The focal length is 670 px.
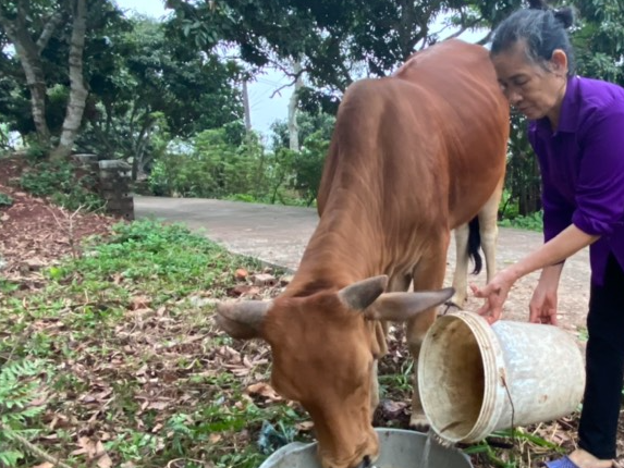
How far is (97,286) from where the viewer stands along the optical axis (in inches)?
245

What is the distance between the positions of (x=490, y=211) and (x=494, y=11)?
5736 millimetres

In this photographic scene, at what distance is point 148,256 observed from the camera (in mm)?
7474

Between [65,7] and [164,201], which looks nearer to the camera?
[65,7]

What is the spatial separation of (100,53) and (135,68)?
152 cm

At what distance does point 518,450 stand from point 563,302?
2849mm

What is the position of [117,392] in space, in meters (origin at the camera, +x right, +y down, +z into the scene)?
(-1.05, 0.89, 4.05)

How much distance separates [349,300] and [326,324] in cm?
12

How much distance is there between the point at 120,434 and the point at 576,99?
2741 mm

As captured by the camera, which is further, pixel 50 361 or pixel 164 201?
pixel 164 201

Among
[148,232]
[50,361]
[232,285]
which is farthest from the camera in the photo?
[148,232]

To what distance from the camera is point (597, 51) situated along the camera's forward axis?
10.9 meters

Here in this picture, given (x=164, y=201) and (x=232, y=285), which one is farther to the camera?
(x=164, y=201)

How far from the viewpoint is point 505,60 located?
2.45 metres

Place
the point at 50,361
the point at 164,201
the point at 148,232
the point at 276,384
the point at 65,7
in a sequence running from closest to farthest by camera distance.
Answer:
the point at 276,384, the point at 50,361, the point at 148,232, the point at 65,7, the point at 164,201

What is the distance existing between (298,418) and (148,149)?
20.5 meters

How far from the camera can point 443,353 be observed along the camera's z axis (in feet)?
10.0

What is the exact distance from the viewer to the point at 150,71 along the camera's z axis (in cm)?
1709

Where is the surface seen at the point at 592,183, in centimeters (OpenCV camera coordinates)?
(107, -19, 238)

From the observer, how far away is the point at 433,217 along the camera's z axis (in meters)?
3.55

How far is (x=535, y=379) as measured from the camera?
8.33 feet

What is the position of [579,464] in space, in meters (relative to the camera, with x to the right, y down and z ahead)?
(1.21, 1.04, 2.85)

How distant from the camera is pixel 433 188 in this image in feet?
11.6
